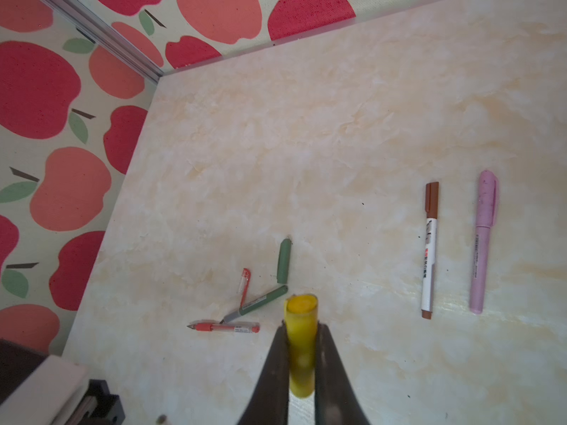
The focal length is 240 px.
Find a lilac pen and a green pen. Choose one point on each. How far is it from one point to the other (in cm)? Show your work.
Lilac pen: at (487, 198), depth ≈ 24.8 cm
Green pen: at (251, 306), depth ≈ 33.8 cm
Difference in the image plane ≈ 30.0 cm
Depth difference = 33.8 − 24.8 = 9.0 cm
Distance = √(difference in the image plane² + depth difference²) = √(30.0² + 9.0²) = 31.3 cm
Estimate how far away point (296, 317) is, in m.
0.08
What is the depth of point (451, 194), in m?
0.27
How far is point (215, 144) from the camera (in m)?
0.48
